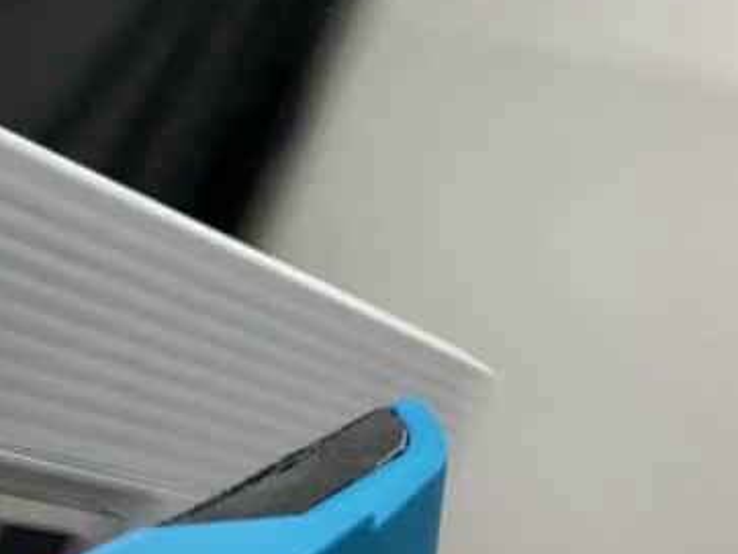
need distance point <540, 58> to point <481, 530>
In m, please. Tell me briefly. Straight line: 0.470 m.
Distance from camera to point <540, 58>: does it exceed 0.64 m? Yes
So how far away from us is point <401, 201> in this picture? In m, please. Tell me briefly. Maybe 0.973 m.
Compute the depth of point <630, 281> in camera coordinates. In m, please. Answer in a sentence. I'd say 0.851 m.
